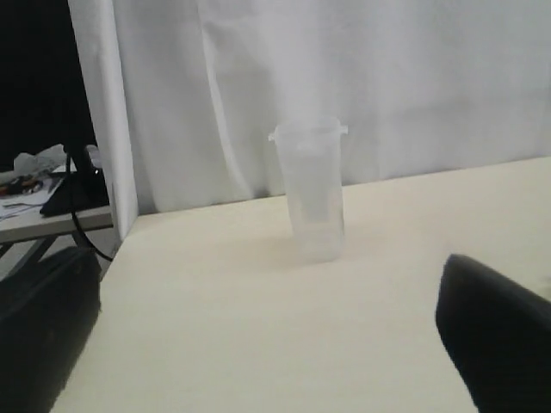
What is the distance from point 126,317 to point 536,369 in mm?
476

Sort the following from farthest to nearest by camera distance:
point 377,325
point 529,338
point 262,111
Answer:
1. point 262,111
2. point 377,325
3. point 529,338

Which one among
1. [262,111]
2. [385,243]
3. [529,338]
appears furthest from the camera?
[262,111]

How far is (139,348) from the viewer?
0.439 m

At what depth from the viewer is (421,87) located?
65.6 centimetres

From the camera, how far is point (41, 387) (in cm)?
9.5

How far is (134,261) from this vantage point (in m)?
0.593

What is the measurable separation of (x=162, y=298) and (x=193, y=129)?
0.267 meters

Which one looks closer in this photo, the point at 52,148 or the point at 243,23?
the point at 243,23

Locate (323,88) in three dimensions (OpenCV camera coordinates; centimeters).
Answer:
(7.5, -15.1, 64.7)

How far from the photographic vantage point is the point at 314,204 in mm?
492

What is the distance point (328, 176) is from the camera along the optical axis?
47.6 centimetres

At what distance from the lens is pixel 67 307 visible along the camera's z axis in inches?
4.08

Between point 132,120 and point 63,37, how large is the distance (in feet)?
0.622

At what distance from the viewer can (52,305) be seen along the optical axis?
9.7cm

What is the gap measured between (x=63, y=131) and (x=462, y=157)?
27.71 inches

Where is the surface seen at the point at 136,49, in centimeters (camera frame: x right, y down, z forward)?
(-19.4, -19.5, 60.4)

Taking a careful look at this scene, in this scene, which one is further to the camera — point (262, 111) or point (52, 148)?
point (52, 148)

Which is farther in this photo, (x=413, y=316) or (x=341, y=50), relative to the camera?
(x=341, y=50)

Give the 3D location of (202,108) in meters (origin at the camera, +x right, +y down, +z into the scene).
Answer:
(-0.108, -0.119, 0.643)

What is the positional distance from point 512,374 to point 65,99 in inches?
31.22

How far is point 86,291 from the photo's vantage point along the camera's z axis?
0.113m
